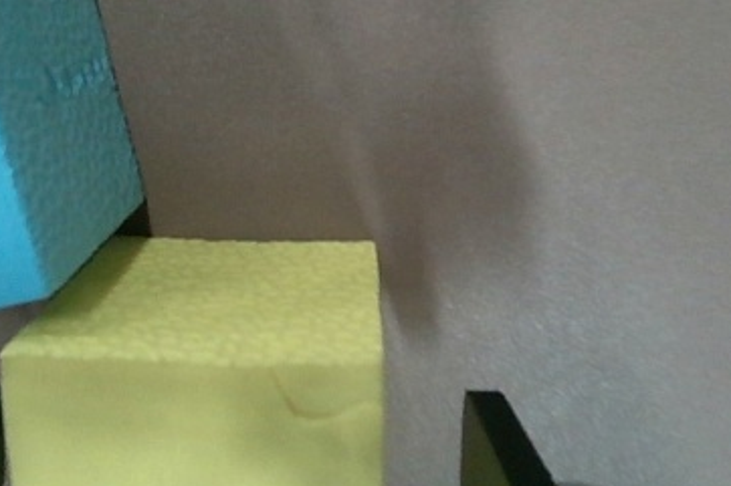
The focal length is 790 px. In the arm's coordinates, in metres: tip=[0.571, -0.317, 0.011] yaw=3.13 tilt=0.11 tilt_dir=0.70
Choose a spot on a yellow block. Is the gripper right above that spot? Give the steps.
Yellow block: at (198, 432)
Going straight down, the gripper lands at: (233, 431)
Gap right in the image ≈ 0.002 m
Gap up in the image ≈ 0.023 m
Image right, in the arm's axes = (cos(yaw), sin(yaw)) = (cos(3.13), sin(3.13)) = (-1.000, 0.012)
Image up, in the arm's axes = (-sin(yaw), cos(yaw)) = (-0.012, -1.000)
Move = gap right * image right + gap up * image up = 0.002 * (-1.000, 0.012) + 0.023 * (-0.012, -1.000) = (-0.002, -0.023) m
Target = tip + move = (0.571, -0.317) + (-0.002, -0.023) = (0.569, -0.340) m
Length of the move = sqrt((-0.002)^2 + (-0.023)^2) = 0.023 m
Lined up (within 0.02 m)? 0.023 >= 0.02, so no
